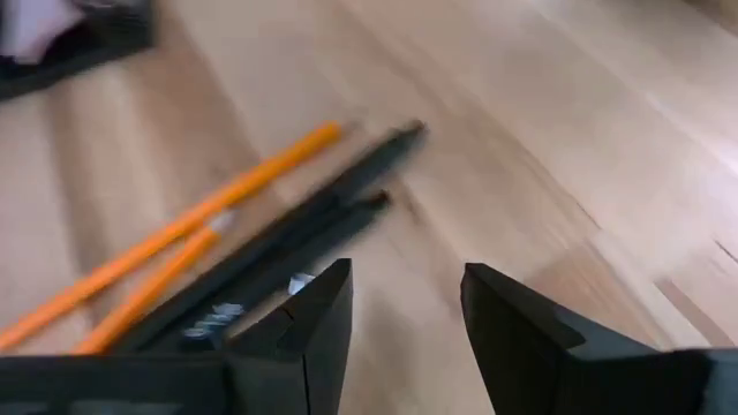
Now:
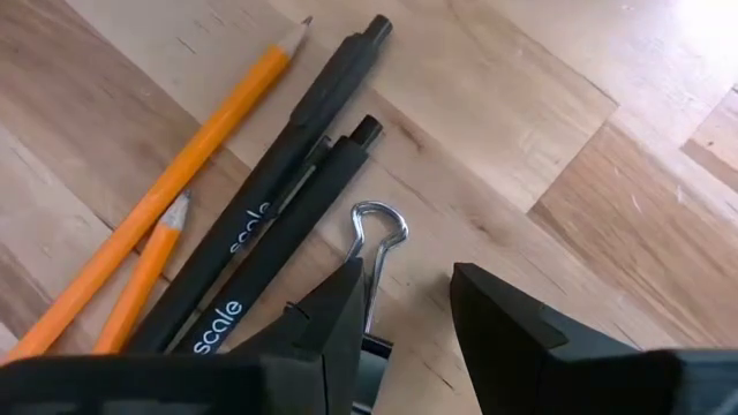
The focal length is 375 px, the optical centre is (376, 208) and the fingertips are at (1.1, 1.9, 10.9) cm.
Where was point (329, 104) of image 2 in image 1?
[358, 174]
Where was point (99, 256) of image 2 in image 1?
[157, 235]
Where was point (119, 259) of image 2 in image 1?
[167, 242]
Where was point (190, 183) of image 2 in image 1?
[240, 203]
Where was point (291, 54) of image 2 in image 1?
[344, 133]
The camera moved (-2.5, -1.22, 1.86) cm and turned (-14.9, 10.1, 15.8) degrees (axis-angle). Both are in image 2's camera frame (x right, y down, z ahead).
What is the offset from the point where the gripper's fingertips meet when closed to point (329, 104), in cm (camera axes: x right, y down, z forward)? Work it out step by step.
Match in image 1: (358, 174)
Lens distortion: small
Without the rotation = (358, 174) rotated by (14.9, -10.1, -15.8) degrees = (264, 86)
Shift in x = 264 - 329 = -65 px
Pixels from centre = 264 - 376 = -112 px
Depth = (focal length * move right - pixels from centre * move ahead) / shift = (375 * (-2.5) - (-112) * 1.86) / (-65) = (-937.5 - (-208.32)) / (-65) = -729.18 / (-65) = 11.2 cm
Right of the camera = (x - centre x) * depth / focal length = (329 - 376) * 11.2 / 375 = -1.4 cm
Down from the camera = (y - centre y) * depth / focal length = (104 - 208) * 11.2 / 375 = -3.1 cm
Offset = (right, down, depth) - fingertips = (-1.4, -3.1, 11.2) - (1.1, 1.9, 10.9) = (-2.5, -5.0, 0.3) cm
Between the fingers? no
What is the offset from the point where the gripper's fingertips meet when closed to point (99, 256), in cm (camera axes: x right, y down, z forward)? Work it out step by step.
Match in image 1: (157, 235)
Lens distortion: small
Without the rotation = (157, 235) rotated by (14.9, -10.1, -15.8) degrees = (64, 211)
Shift in y = 211 - 256 = -45 px
Pixels from centre = 211 - 208 = 3 px
Depth = (focal length * move down - pixels from centre * move ahead) / shift = (375 * (-1.22) - 3 * 1.86) / (-45) = (-457.5 - 5.58) / (-45) = -463.08 / (-45) = 10.3 cm
Right of the camera = (x - centre x) * depth / focal length = (99 - 376) * 10.3 / 375 = -7.6 cm
Down from the camera = (y - centre y) * depth / focal length = (256 - 208) * 10.3 / 375 = 1.3 cm
Offset = (right, down, depth) - fingertips = (-7.6, 1.3, 10.3) - (1.1, 1.9, 10.9) = (-8.7, -0.6, -0.6) cm
Between the fingers? no
